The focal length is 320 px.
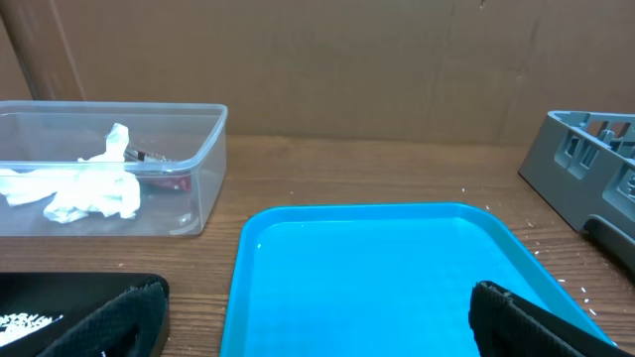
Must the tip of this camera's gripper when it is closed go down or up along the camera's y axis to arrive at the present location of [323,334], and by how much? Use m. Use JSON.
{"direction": "down", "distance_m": 0.094}

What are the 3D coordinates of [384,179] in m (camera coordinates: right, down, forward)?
(0.099, 0.001, 0.489)

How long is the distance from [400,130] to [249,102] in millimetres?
283

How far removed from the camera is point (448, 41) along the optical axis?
526 millimetres

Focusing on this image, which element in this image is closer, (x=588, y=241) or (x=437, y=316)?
(x=437, y=316)

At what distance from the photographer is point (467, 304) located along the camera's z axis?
29.5cm

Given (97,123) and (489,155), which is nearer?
(97,123)

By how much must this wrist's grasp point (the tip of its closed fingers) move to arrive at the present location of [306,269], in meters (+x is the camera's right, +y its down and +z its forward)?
(-0.012, 0.057, 0.232)

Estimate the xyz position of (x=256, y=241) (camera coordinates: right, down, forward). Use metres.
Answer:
(-0.069, 0.068, 0.355)

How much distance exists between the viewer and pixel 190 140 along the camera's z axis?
0.46 meters

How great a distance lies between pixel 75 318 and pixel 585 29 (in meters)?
0.72

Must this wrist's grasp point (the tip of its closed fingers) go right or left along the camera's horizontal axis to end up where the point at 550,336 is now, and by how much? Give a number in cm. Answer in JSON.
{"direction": "right", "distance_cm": 4.7}

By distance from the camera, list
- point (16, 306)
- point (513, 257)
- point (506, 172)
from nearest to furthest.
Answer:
point (16, 306)
point (513, 257)
point (506, 172)

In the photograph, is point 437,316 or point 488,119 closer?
point 437,316

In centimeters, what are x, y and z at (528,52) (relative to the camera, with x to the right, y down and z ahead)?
(35.0, -21.4, 53.5)

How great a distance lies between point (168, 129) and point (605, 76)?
28.65 inches

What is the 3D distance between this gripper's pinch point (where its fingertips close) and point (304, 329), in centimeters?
19.6

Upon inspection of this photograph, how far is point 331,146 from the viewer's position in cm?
58.4

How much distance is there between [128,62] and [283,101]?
0.27 meters

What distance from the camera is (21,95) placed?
1.843 feet

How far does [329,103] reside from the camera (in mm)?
582

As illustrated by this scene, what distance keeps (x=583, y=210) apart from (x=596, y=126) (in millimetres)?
179

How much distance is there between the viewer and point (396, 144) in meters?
0.60

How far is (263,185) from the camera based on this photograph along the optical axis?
0.46 m

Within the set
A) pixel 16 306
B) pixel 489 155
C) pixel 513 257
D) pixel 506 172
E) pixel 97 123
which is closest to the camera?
pixel 16 306

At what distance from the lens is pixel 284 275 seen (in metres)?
0.32

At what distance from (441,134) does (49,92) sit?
2.372 ft
